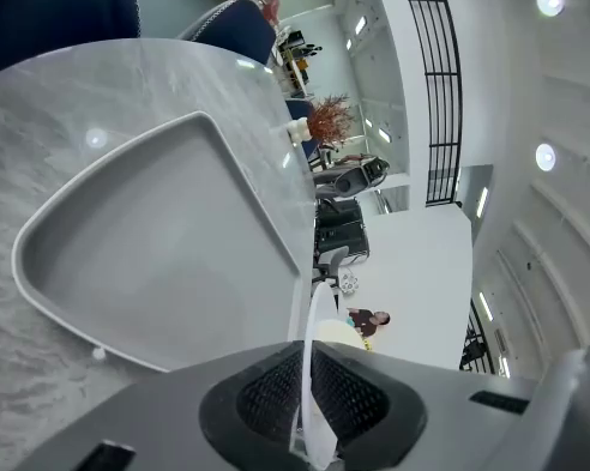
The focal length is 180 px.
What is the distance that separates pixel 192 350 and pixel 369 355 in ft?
0.55

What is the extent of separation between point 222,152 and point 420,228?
432.3cm

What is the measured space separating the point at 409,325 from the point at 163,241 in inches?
125.95

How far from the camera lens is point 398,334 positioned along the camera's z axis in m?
2.28

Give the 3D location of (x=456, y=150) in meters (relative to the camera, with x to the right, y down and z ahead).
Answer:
(3.600, -2.022, 3.078)

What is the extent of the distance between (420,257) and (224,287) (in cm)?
378.8

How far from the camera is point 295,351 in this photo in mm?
87

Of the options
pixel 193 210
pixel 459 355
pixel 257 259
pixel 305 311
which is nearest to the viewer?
pixel 193 210

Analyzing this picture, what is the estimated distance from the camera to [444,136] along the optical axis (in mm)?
2973

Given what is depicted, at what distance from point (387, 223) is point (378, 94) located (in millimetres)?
3259

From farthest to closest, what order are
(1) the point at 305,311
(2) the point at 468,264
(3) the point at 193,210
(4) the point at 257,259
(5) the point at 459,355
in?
(2) the point at 468,264 → (5) the point at 459,355 → (1) the point at 305,311 → (4) the point at 257,259 → (3) the point at 193,210

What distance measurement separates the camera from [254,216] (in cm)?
31.0

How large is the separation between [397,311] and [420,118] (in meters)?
3.72

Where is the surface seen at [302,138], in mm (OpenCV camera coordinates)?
(28, -385, 677)

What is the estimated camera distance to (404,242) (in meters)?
3.39

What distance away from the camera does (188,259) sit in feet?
0.58

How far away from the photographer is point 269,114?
499 mm

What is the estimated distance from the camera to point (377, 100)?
385.7cm

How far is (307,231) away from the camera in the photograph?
665 mm

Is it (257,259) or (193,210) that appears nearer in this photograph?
(193,210)

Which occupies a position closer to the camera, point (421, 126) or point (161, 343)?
point (161, 343)

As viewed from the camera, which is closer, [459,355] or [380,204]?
[459,355]

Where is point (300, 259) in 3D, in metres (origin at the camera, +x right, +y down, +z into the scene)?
(0.016, 0.071, 0.534)
